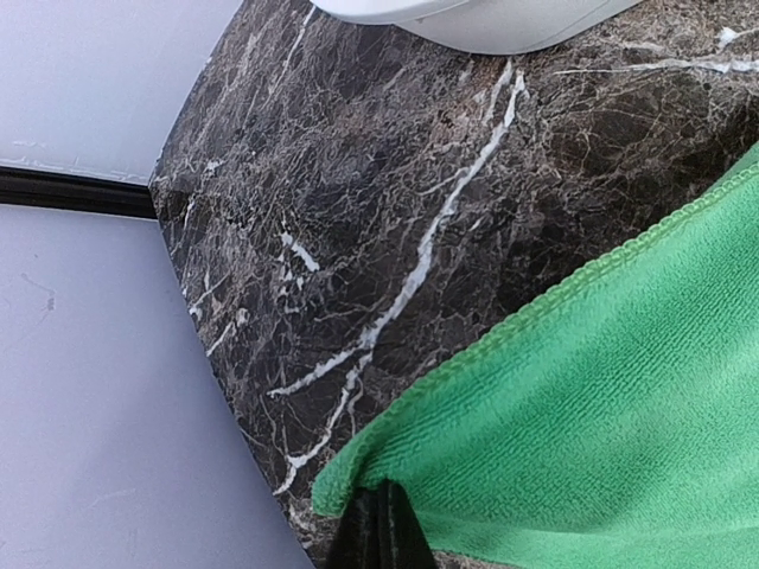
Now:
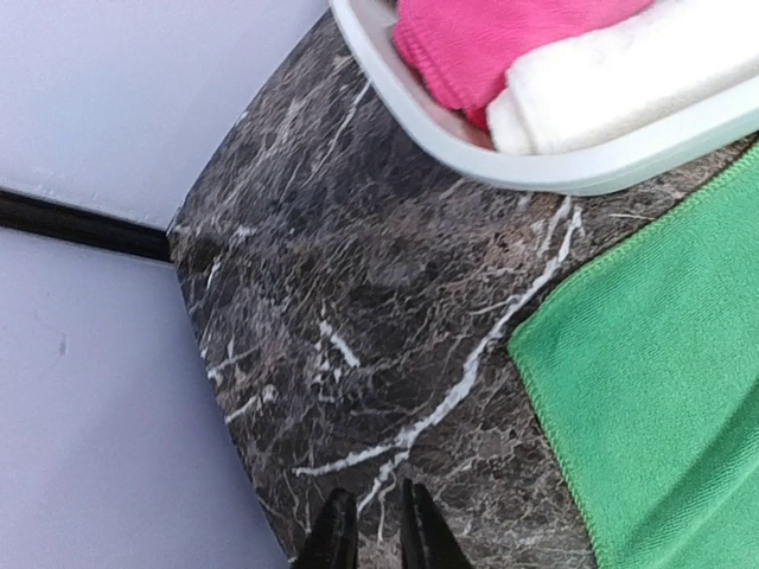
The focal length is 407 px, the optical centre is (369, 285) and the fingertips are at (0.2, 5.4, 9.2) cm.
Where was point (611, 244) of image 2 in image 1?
[558, 101]
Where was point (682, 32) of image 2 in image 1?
out of view
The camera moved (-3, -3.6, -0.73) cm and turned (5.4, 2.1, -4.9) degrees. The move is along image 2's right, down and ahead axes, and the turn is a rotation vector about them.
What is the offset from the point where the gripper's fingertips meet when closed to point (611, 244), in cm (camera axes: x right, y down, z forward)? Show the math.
In image 1: (558, 101)
Lens distortion: too large to triangulate
Depth ≈ 15.8 cm
Right of the camera ≈ 10.7 cm
Down from the camera ≈ -1.8 cm
From the fingertips = (right, down, depth) - fingertips = (10.7, -1.8, 15.8) - (0.2, 5.4, 9.2) = (10.5, -7.2, 6.6) cm
Between the fingers? no
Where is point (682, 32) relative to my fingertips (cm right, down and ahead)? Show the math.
In image 1: out of view, so can't triangulate
Depth ≈ 9.2 cm
Right of the camera ≈ 10.8 cm
Down from the camera ≈ -8.8 cm
From the fingertips = (right, down, depth) - fingertips = (10.8, -8.8, 9.2) - (0.2, 5.4, 9.2) = (10.6, -14.2, 0.0) cm
Between the fingers? no
